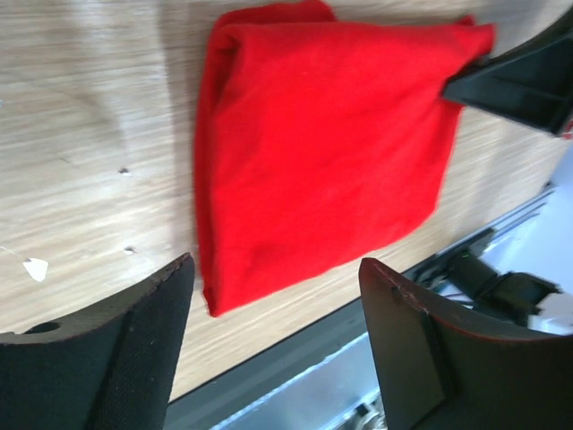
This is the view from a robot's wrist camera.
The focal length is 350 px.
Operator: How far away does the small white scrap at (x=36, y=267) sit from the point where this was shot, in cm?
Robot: 19 cm
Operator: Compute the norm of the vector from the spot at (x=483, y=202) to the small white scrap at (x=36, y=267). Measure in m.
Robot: 0.54 m
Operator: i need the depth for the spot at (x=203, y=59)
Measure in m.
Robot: 0.17 m
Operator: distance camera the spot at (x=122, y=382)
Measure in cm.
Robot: 8 cm
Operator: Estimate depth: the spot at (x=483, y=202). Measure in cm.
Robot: 51 cm
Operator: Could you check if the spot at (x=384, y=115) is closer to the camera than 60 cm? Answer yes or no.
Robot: yes
